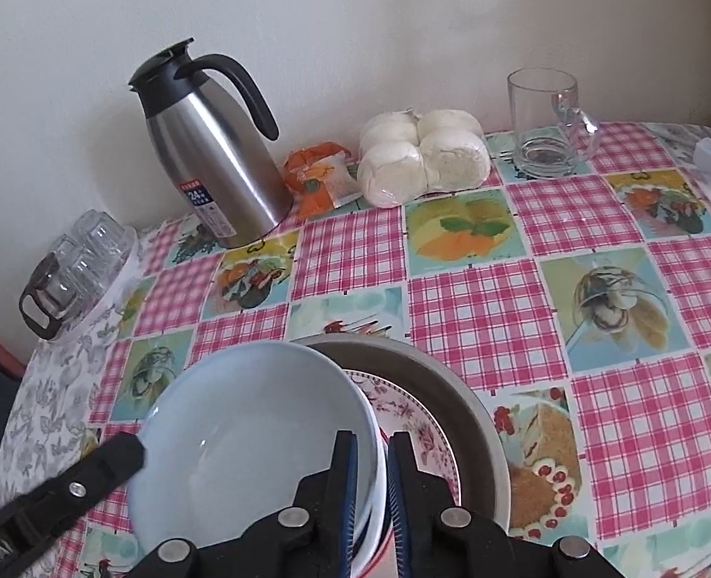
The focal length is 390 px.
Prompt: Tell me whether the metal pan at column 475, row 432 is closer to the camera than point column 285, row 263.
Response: Yes.

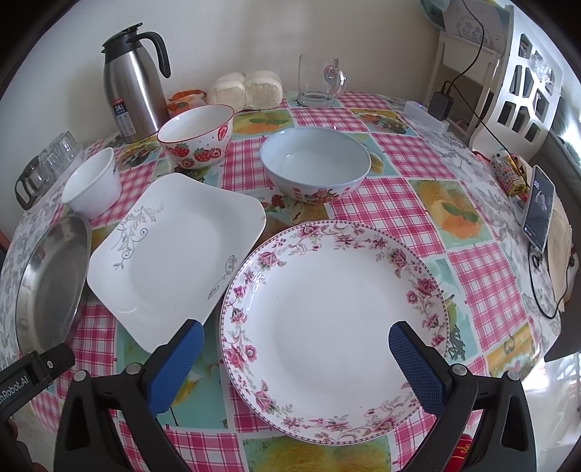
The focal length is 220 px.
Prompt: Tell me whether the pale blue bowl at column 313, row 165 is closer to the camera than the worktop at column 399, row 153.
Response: Yes.

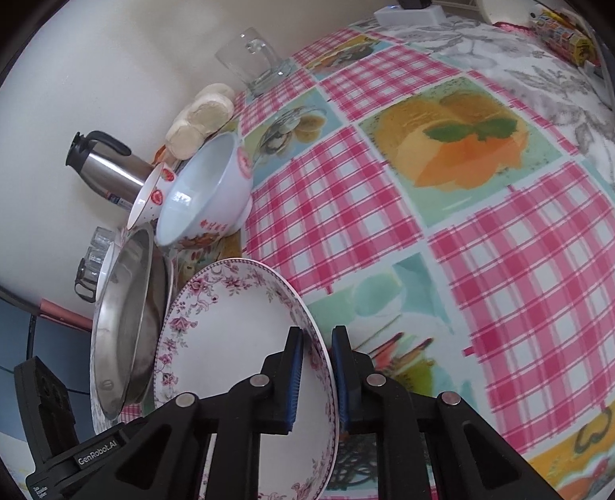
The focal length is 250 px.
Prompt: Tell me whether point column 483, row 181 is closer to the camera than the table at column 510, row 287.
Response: No.

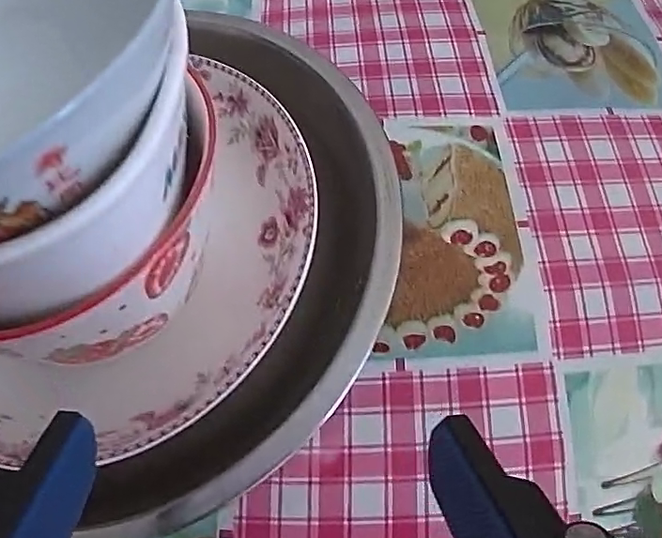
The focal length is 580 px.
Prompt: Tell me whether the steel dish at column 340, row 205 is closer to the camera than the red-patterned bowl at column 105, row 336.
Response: No.

